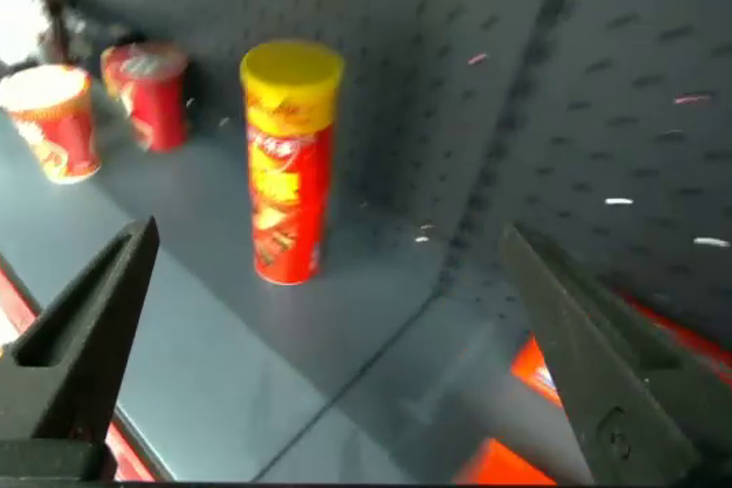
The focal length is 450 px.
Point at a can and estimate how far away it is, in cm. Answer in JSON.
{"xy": [292, 69], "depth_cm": 31.5}
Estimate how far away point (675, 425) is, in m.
0.068
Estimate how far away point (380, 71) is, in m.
0.385
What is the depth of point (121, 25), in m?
0.631
